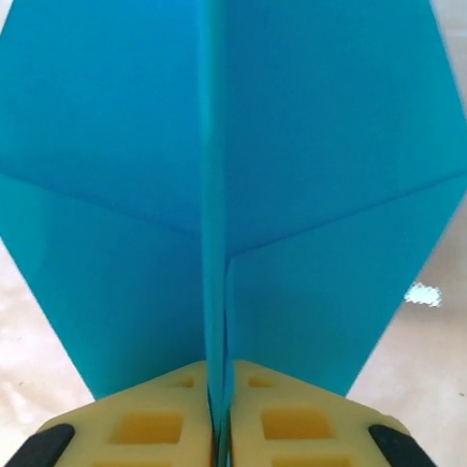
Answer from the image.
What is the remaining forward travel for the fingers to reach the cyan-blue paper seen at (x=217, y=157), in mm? 39
